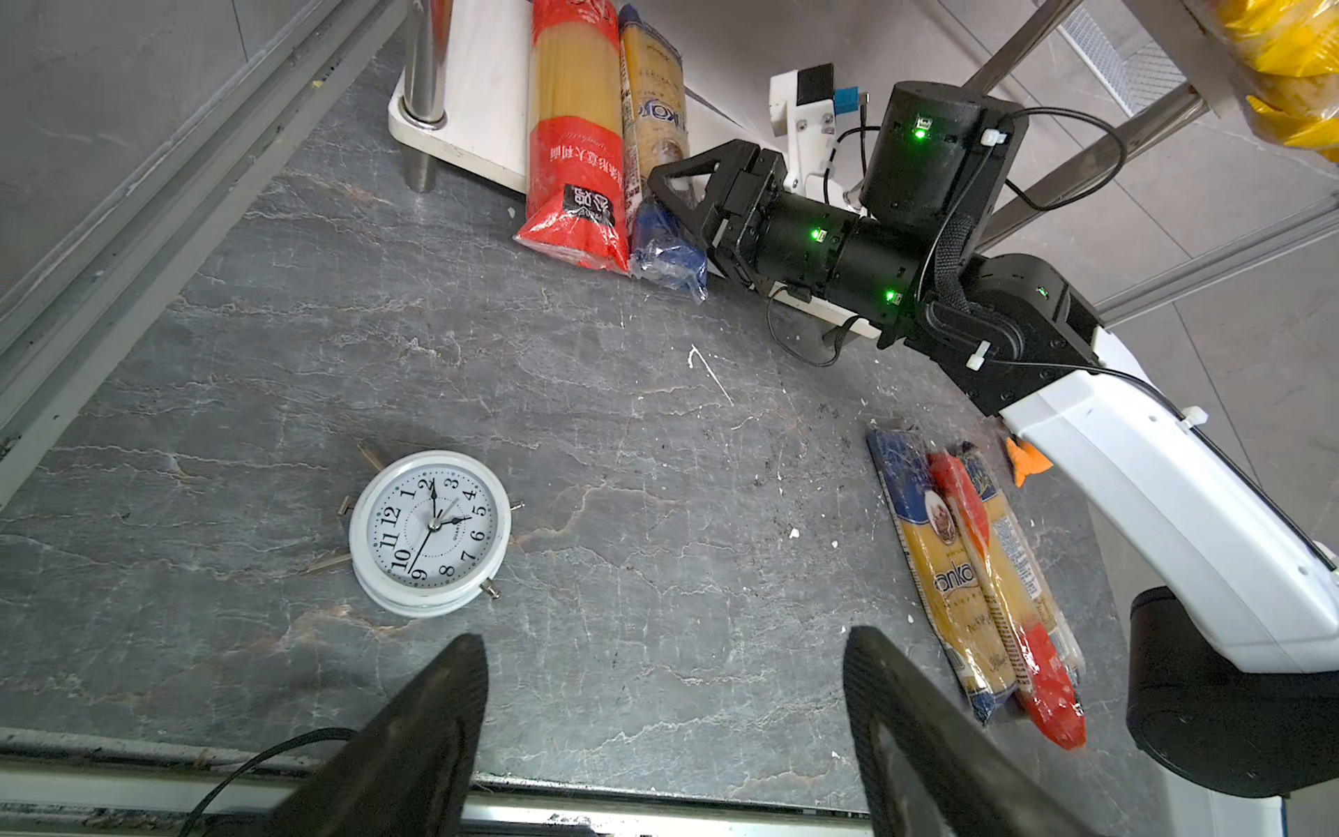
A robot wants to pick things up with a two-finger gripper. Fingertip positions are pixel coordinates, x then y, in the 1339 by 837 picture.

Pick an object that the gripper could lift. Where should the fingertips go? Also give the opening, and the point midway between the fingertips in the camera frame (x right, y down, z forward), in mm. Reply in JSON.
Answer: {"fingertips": [[344, 508], [477, 603]], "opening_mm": 90, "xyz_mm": [-148, 86, 271]}

